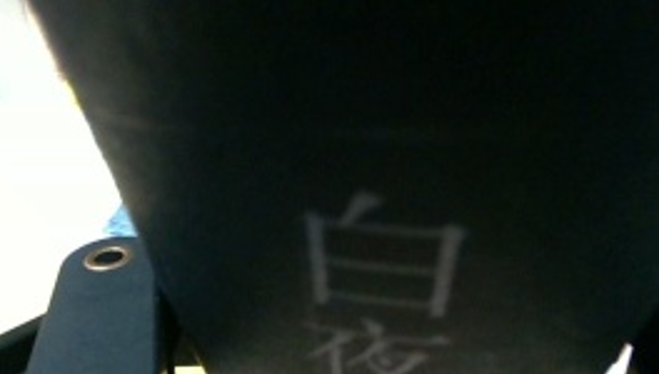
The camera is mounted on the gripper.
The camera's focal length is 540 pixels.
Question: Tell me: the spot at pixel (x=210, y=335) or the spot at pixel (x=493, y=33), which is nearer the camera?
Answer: spot at pixel (x=493, y=33)

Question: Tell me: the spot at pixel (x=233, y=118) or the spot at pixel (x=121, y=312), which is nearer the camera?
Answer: spot at pixel (x=233, y=118)

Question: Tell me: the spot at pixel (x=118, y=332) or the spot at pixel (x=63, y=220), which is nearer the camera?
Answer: spot at pixel (x=118, y=332)

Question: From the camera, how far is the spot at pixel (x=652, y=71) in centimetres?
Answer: 3.3

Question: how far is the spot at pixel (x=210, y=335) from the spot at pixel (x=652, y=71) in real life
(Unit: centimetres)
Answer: 5.2

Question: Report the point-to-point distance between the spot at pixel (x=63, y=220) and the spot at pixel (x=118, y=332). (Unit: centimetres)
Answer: 24.7

